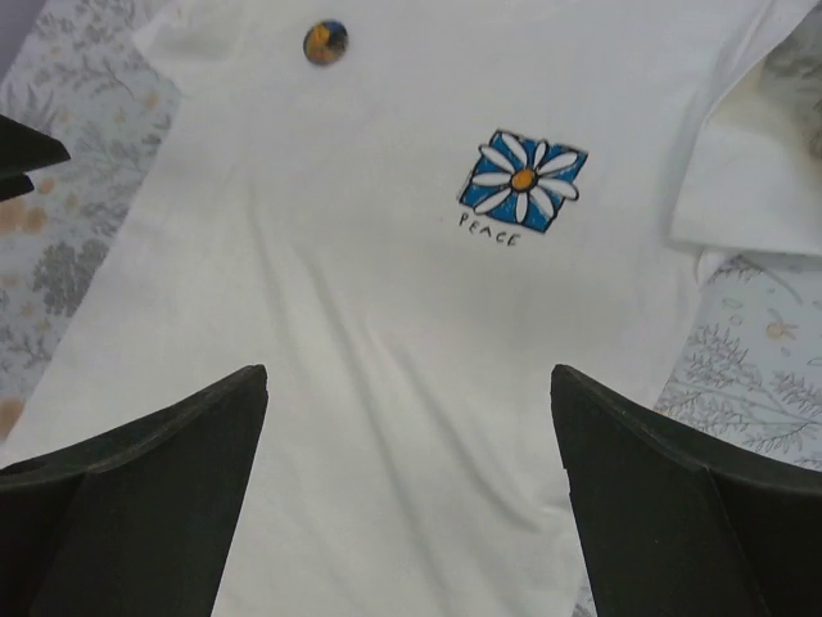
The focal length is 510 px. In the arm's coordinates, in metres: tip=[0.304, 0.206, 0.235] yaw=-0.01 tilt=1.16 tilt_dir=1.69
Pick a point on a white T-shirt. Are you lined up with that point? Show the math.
White T-shirt: pixel (420, 221)
Going straight down, the gripper lands at: (496, 420)
Error right in the picture ≈ -0.053 m
Error up in the picture ≈ 0.154 m
Picture right, in the arm's axes = (cos(yaw), sin(yaw)) = (cos(-0.01), sin(-0.01)) = (1.000, -0.010)
Picture up, in the arm's axes = (-sin(yaw), cos(yaw)) = (0.010, 1.000)
Move = error right × picture right + error up × picture up = -0.053 × (1.000, -0.010) + 0.154 × (0.010, 1.000) = (-0.051, 0.155) m
Target = tip + move = (0.304, 0.206) + (-0.051, 0.155) = (0.253, 0.361) m
Length of the move = √((-0.051)² + 0.155²) = 0.163 m
Lined up (within 0.02 m)? 0.163 ≥ 0.02, so no
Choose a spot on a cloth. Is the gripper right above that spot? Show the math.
Cloth: pixel (752, 187)
Going straight down, the gripper lands at: (496, 420)
Error right in the picture ≈ 0.178 m
Error up in the picture ≈ 0.151 m
Picture right, in the arm's axes = (cos(yaw), sin(yaw)) = (cos(-0.01), sin(-0.01)) = (1.000, -0.010)
Picture up, in the arm's axes = (-sin(yaw), cos(yaw)) = (0.010, 1.000)
Move = error right × picture right + error up × picture up = 0.178 × (1.000, -0.010) + 0.151 × (0.010, 1.000) = (0.180, 0.149) m
Target = tip + move = (0.304, 0.206) + (0.180, 0.149) = (0.484, 0.355) m
Length of the move = √(0.180² + 0.149²) = 0.234 m
Lined up (within 0.02 m)? 0.234 ≥ 0.02, so no
